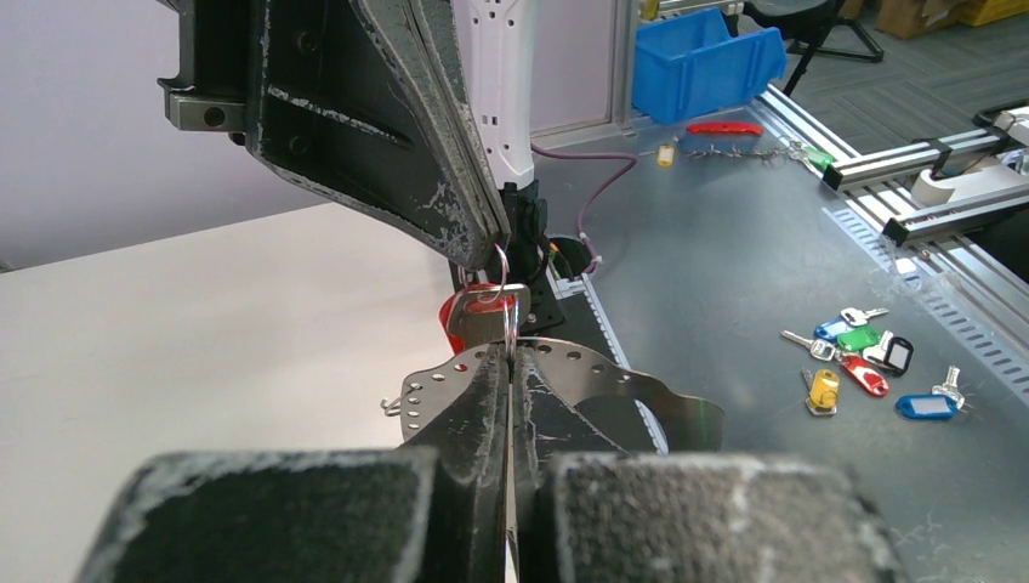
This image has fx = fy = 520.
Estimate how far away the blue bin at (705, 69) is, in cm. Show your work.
Real span ≈ 23.4 cm
Opposite edges: (634, 82), (780, 38)
Apparent span = √((780 − 634)² + (82 − 38)²) = 152 px
Distance from the camera = focal length × real span / apparent span = 520 × 23.4 / 152 = 80.1 cm
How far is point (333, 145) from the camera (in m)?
0.16
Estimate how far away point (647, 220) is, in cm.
70.7
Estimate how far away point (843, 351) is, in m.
0.54
